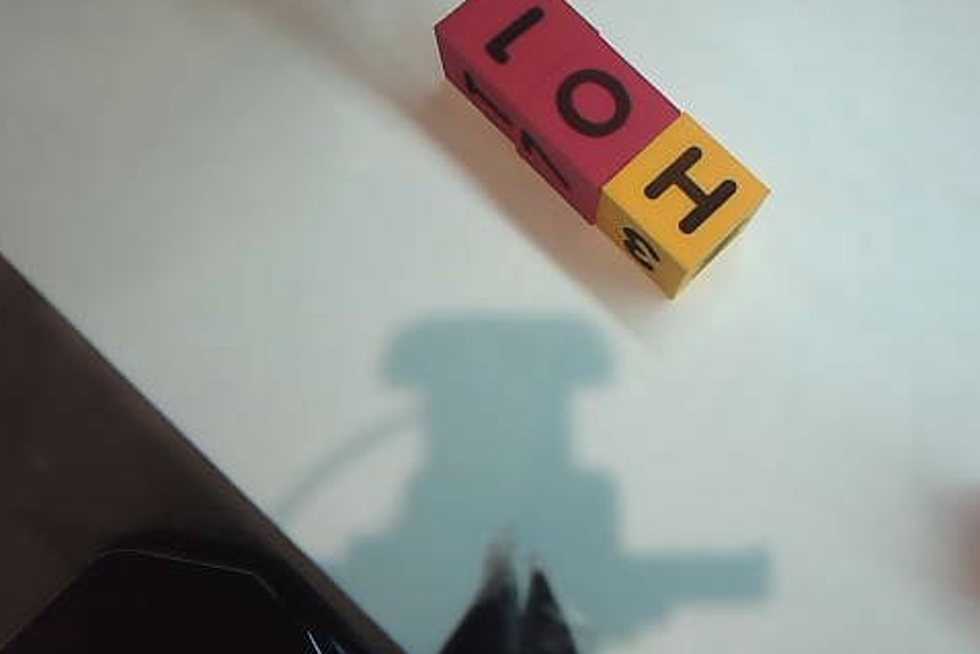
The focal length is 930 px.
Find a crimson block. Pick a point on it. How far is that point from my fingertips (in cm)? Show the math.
Where the fingertips would meet: pixel (521, 591), depth ~ 9.6 cm
Crimson block: pixel (511, 31), depth ~ 37.8 cm
Ahead = object depth - fingertip depth = 37.8 - 9.6 = 28.2 cm
Right of the fingertips ~ -3.0 cm
Down from the fingertips ~ -11.7 cm
Straight-line distance = sqrt(ahead**2 + right**2 + down**2) = sqrt(28.2**2 + (-3.0)**2 + (-11.7)**2) = 30.7 cm
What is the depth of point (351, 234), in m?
0.416
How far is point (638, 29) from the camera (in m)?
0.456
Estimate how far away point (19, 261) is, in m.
0.402
